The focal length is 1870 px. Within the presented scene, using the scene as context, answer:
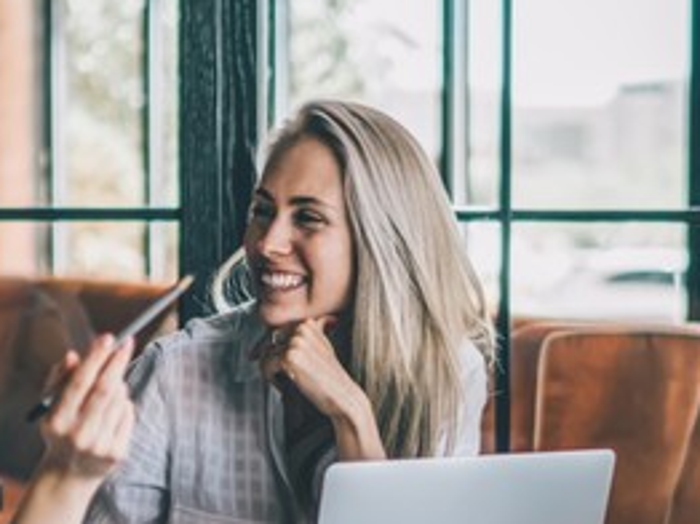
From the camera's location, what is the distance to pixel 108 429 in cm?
160

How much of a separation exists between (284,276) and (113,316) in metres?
3.72

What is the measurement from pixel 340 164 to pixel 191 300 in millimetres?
340

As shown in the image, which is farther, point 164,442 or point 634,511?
point 634,511

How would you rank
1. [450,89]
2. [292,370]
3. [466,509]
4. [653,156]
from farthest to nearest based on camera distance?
[653,156]
[450,89]
[292,370]
[466,509]

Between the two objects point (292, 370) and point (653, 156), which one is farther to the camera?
point (653, 156)

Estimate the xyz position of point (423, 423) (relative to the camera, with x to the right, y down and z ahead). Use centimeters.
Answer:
(10, 21, 242)

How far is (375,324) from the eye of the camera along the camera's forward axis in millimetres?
2392

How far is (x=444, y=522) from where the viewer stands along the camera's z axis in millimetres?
1811

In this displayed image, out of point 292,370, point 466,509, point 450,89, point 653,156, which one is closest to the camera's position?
point 466,509

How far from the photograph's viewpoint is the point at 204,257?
262cm

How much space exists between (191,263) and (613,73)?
11.5ft

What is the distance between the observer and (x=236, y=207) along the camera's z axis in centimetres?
260

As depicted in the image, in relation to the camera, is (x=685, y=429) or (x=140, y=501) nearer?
(x=140, y=501)

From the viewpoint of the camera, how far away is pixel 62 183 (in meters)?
8.32

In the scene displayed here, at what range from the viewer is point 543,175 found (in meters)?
7.36

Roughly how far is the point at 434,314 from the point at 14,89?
616cm

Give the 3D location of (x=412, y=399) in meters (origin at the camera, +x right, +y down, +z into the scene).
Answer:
(0.08, 0.18, 2.41)

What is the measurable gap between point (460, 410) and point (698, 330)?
800mm

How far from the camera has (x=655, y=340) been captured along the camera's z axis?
3.24 meters

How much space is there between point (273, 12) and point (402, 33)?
4.52 metres

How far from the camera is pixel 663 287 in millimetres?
3583

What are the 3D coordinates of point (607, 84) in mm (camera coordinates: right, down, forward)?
(818, -563, 5939)
